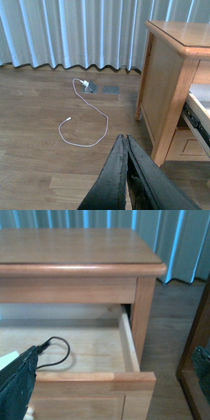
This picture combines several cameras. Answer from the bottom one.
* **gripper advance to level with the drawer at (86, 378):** 95 millimetres.
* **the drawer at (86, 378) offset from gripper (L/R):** 21 millimetres left.
